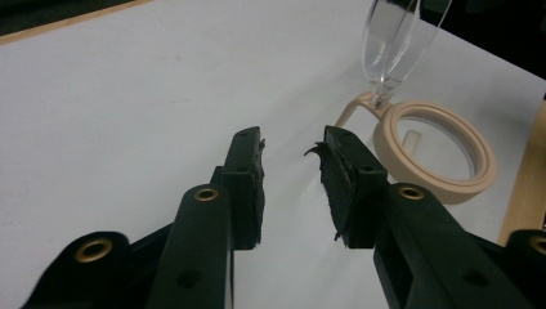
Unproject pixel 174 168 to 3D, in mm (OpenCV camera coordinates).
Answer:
(-87, 12, 245)

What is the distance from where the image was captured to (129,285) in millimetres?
59

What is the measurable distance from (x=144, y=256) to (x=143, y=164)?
195mm

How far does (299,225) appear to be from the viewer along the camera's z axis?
23.6 centimetres

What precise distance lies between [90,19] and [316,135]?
31.2cm

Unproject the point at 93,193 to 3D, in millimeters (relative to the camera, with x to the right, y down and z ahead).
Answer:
(-141, 31, 218)

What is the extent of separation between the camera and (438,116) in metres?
0.212

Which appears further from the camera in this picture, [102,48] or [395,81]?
[102,48]

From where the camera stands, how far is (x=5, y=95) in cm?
25.5

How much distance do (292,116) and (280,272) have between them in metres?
0.165

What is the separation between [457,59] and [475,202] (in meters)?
0.289

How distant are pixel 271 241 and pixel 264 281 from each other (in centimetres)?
3.0

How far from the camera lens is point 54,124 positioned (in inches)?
9.75

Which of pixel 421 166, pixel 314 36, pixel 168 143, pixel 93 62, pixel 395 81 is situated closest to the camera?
pixel 421 166

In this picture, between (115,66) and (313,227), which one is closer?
(313,227)

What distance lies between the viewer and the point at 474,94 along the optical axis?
0.409 metres

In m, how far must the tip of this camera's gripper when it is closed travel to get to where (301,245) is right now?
0.143

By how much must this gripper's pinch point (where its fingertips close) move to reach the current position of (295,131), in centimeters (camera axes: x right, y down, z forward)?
(1.9, -2.0, 19.0)

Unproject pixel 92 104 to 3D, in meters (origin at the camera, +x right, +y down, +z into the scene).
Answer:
(-0.175, -0.048, 0.268)

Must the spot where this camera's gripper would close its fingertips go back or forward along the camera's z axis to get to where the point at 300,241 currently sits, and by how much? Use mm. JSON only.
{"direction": "forward", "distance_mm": 121}

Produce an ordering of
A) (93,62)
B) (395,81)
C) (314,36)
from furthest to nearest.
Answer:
(314,36) > (93,62) > (395,81)

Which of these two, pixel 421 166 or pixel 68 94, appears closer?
pixel 421 166

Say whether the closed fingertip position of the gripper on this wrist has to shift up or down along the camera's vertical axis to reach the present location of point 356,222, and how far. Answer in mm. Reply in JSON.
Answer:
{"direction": "down", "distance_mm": 24}

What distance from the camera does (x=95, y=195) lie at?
0.218 meters

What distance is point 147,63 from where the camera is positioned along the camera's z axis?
0.316 metres

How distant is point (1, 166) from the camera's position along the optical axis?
21.7 cm

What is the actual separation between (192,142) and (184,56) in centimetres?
13.3
